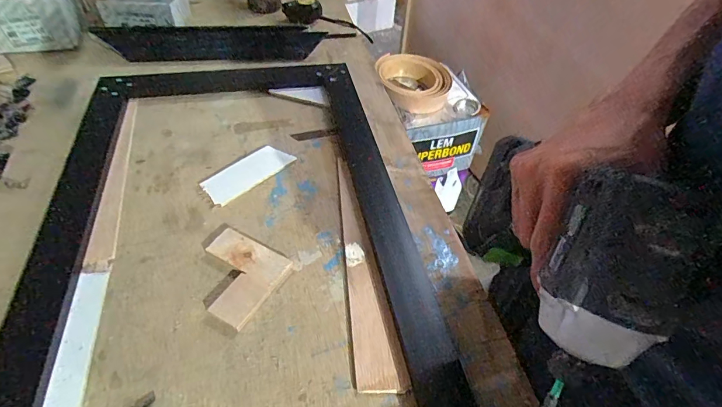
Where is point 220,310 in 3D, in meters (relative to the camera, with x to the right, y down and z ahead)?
(-0.137, 0.104, 0.395)

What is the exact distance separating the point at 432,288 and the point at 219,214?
264 mm

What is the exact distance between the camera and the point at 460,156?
38.29 inches

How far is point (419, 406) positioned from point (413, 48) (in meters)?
1.711

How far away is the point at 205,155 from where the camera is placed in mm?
558

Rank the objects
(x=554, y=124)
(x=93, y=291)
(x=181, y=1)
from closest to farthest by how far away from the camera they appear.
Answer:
(x=93, y=291), (x=181, y=1), (x=554, y=124)

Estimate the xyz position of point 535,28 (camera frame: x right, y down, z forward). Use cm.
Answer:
(54.1, -54.3, 125.4)

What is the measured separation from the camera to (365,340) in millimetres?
389

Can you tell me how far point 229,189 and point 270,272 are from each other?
0.140 meters

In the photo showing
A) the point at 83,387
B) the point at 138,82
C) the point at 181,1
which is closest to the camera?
the point at 83,387

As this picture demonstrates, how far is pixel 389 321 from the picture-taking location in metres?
0.402

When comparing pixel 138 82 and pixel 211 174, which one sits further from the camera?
pixel 138 82

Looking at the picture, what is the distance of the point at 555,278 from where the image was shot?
0.220 m

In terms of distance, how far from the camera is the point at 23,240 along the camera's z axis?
1.490 feet

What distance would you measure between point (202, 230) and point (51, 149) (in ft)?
0.883

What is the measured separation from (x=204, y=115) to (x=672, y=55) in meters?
0.571

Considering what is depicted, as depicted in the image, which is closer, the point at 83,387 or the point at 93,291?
the point at 83,387

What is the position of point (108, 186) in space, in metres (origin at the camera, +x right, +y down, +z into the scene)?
(-0.321, -0.022, 0.515)

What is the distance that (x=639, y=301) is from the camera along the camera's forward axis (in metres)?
0.200

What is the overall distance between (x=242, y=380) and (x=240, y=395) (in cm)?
1.2

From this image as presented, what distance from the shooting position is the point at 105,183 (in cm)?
51.6

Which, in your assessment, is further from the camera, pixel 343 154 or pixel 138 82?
pixel 138 82

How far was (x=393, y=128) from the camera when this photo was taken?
62.0cm
